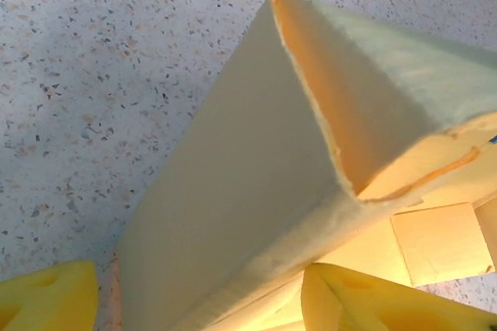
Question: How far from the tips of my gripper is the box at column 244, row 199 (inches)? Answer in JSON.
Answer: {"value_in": 1.1}

